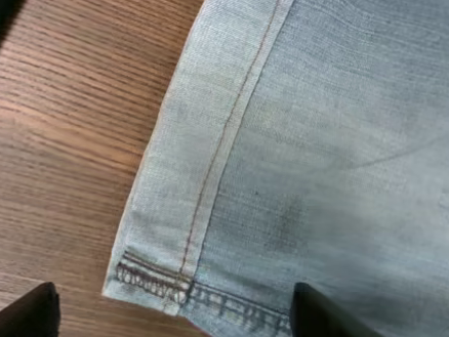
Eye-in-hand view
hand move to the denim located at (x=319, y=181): right 6.7 cm, up 0.4 cm, forward 6.9 cm
